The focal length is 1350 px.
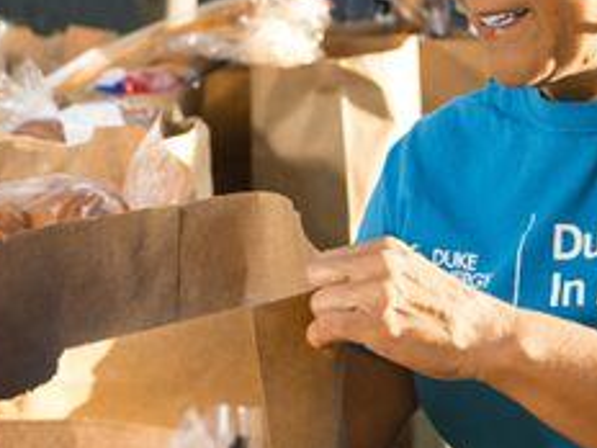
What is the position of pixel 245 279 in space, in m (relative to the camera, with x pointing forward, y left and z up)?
(1.41, 0.06, -0.06)

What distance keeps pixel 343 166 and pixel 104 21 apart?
9183 mm

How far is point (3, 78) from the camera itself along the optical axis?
2.29 metres

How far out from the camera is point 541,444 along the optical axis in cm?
140

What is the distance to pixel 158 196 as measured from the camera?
167cm

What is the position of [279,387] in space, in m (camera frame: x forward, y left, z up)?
(1.22, 0.02, -0.15)

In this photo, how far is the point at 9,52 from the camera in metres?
2.57

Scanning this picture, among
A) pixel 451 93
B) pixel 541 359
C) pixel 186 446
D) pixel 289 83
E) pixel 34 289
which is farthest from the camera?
pixel 451 93

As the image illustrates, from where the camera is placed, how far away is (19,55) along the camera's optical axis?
2.58 m

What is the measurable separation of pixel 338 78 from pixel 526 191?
2.21ft

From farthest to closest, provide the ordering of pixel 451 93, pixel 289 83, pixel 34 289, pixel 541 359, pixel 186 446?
pixel 451 93 > pixel 289 83 > pixel 34 289 > pixel 541 359 > pixel 186 446

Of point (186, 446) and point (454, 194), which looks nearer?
point (186, 446)

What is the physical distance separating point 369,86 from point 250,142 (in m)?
0.31

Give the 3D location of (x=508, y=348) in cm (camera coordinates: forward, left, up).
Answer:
(111, -17, -10)

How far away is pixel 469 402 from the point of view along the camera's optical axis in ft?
4.75

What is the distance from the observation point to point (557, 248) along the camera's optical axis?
4.56ft

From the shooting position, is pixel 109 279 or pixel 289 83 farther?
pixel 289 83

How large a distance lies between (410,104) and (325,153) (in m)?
0.19

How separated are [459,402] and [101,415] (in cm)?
47

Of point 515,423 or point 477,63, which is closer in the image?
point 515,423

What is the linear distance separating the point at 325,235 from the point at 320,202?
0.05m

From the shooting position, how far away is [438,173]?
1537mm

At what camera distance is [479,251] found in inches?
57.4
